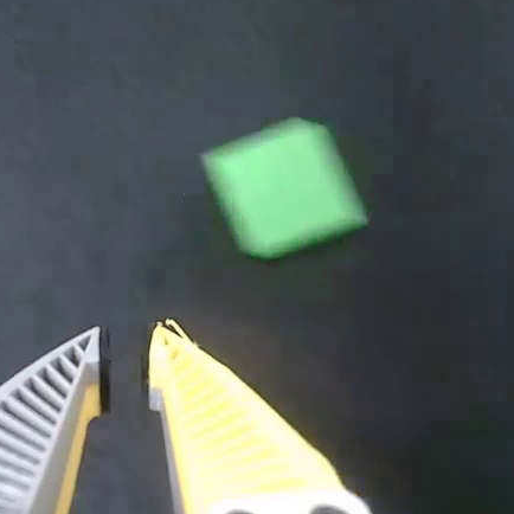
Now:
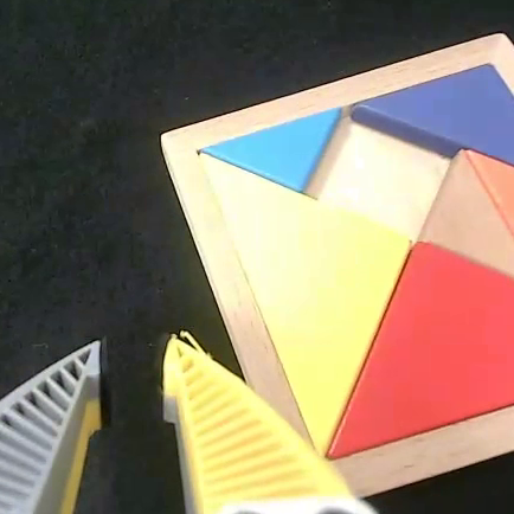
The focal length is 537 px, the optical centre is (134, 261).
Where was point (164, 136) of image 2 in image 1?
out of view
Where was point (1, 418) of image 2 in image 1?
on the gripper
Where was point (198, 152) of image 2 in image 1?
out of view
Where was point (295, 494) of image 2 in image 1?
on the gripper
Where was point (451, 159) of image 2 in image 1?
out of view
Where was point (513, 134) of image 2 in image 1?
out of view
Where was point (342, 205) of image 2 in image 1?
out of view
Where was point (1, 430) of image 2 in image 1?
on the gripper
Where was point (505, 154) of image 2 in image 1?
out of view
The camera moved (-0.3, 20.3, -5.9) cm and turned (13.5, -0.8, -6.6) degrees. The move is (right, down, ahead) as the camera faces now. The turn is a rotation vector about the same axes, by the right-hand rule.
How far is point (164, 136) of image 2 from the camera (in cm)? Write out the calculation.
Match in image 1: out of view, so can't triangulate
Depth ≈ 18.1 cm
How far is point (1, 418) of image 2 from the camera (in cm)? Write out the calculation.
Match in image 1: it moves with the camera, so can't triangulate
Depth ≈ 9.9 cm
